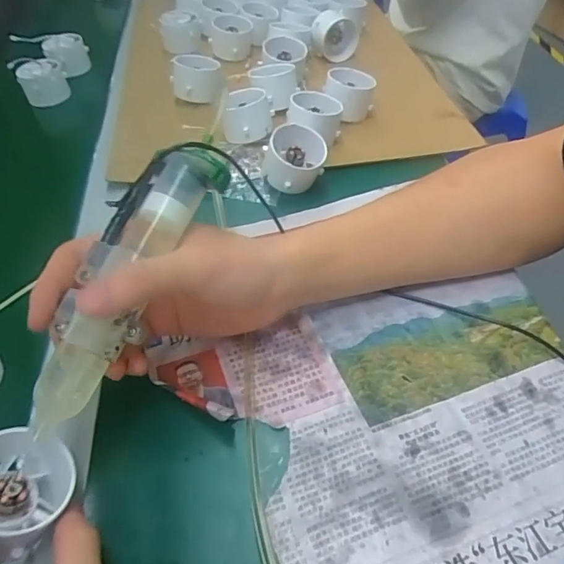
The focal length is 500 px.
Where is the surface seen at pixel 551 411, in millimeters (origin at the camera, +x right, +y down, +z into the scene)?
(159, 76, 292)

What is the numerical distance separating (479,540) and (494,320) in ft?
0.479

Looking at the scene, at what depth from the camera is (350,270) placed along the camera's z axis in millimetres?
320

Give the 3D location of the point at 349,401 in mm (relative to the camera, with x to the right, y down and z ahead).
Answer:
(41, 72, 301)

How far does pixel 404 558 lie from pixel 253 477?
0.086 metres

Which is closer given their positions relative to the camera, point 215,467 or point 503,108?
point 215,467

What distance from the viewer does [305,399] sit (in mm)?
304

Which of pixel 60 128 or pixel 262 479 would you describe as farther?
pixel 60 128

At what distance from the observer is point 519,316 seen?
1.126ft

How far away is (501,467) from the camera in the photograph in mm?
271

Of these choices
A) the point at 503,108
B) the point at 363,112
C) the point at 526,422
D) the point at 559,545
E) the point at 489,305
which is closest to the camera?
the point at 559,545

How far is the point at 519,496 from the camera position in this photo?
26.1cm

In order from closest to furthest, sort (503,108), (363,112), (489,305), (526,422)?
(526,422) → (489,305) → (363,112) → (503,108)

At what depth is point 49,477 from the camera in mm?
264

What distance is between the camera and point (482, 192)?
0.333m

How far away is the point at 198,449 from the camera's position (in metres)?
0.285

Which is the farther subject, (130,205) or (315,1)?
(315,1)

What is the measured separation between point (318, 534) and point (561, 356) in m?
0.192

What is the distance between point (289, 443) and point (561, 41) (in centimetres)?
228.7

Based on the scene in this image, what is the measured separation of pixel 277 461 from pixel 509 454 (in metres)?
0.130

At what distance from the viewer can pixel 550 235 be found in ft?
1.158

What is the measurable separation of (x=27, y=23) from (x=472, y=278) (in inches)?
32.75

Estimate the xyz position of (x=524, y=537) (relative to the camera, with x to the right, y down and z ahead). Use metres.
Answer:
(0.121, 0.127, 0.247)
